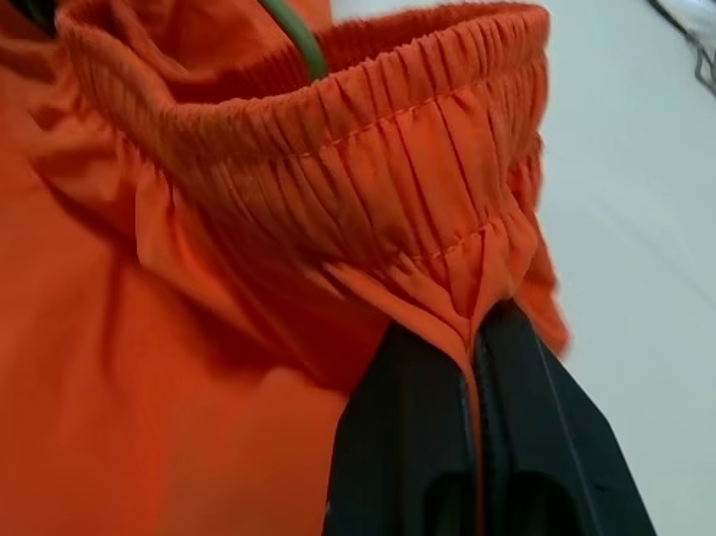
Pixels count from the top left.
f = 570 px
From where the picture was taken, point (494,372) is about 7 cm away.
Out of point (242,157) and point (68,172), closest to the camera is point (242,157).
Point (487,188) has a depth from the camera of 8 cm.
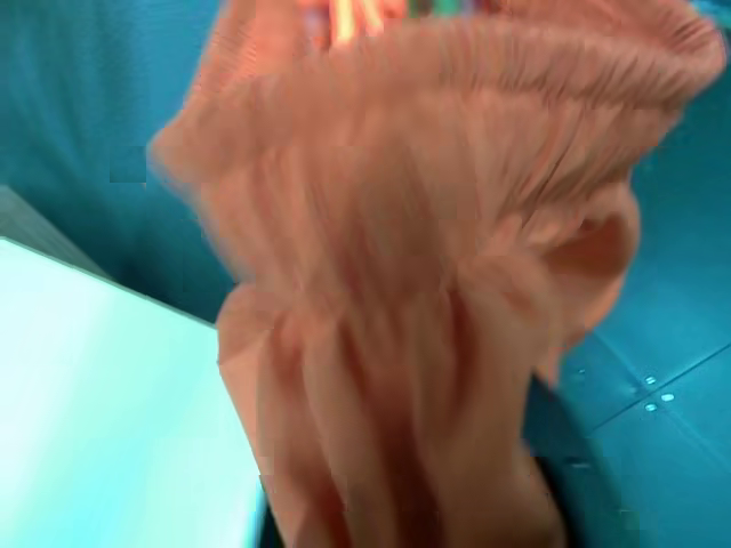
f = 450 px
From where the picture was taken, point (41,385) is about 31 cm away.
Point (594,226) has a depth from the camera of 11 cm.
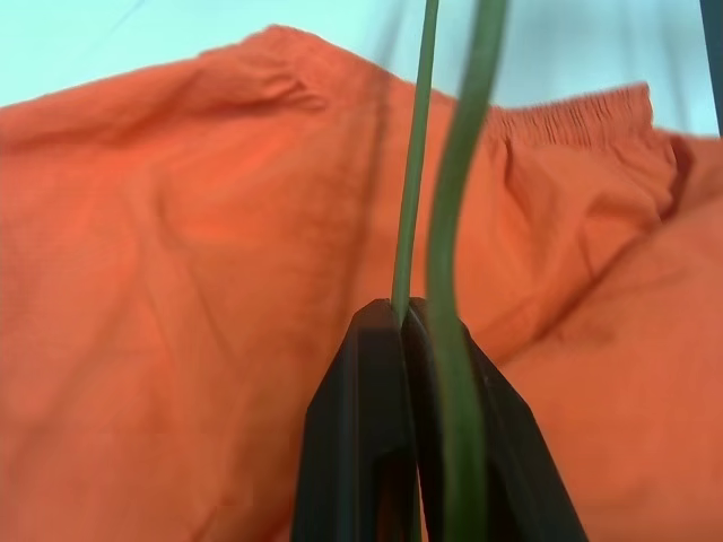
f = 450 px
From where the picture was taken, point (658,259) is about 17 cm away.
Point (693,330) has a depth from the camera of 15 cm.
